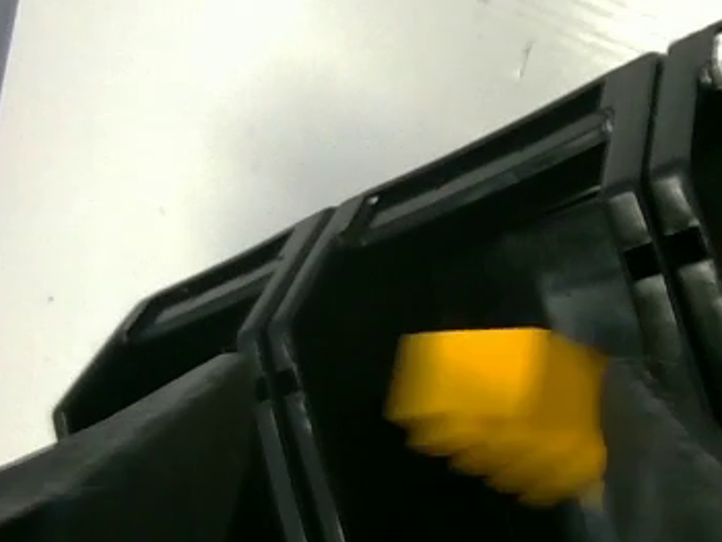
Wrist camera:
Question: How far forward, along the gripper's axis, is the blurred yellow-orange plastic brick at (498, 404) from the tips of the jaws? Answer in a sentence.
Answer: Looking down the gripper's axis, the fingertips are behind the blurred yellow-orange plastic brick at (498, 404) by 3.4 cm.

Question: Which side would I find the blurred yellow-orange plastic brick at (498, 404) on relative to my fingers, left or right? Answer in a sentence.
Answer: To center on the blurred yellow-orange plastic brick at (498, 404), the arm must translate right.

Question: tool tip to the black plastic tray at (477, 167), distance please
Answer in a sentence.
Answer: Distance from the claw tips to the black plastic tray at (477, 167) is estimated at 10.4 cm.

